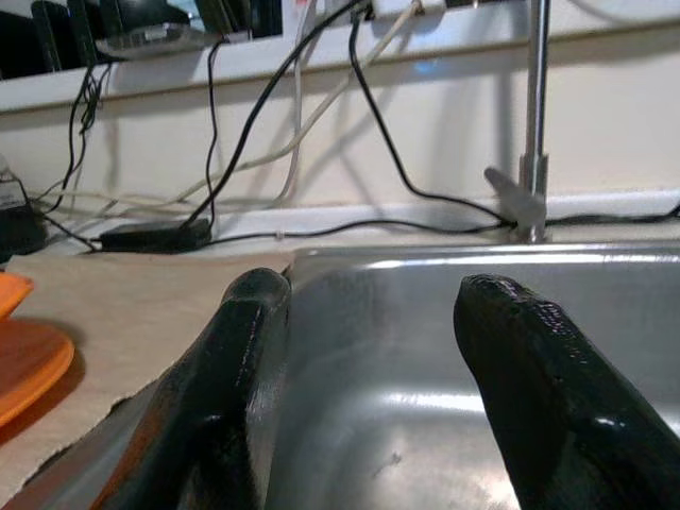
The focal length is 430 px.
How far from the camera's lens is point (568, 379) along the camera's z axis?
2.42 inches

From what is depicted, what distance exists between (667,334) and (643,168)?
0.592 feet

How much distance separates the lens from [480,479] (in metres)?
0.385

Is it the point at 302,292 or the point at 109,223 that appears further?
the point at 109,223

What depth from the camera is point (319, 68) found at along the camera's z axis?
48.1 centimetres

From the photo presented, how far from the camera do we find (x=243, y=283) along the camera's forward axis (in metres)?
0.090

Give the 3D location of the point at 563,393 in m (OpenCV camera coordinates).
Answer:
(0.032, 0.020, 0.060)

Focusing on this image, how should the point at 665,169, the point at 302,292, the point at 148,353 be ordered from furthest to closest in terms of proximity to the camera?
1. the point at 665,169
2. the point at 302,292
3. the point at 148,353

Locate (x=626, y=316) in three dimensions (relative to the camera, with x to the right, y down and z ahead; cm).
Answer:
(27.3, 6.3, 40.7)

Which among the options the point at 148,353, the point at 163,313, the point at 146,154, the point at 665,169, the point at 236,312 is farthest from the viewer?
the point at 146,154

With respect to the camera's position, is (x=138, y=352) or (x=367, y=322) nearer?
(x=138, y=352)

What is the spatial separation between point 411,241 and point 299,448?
252mm

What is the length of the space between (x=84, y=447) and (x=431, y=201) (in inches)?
16.70

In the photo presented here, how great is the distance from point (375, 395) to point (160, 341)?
0.248 meters

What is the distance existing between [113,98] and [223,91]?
163 mm

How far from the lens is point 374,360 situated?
0.460m

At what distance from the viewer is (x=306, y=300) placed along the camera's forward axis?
16.05 inches

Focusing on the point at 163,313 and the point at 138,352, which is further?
the point at 163,313

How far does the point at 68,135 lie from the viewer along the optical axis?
2.001 ft

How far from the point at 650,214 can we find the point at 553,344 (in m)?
0.496

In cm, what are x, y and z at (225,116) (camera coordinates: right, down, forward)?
(-14.8, -17.1, 54.3)

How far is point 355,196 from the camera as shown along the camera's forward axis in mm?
547

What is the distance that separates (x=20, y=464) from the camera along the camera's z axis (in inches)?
7.61
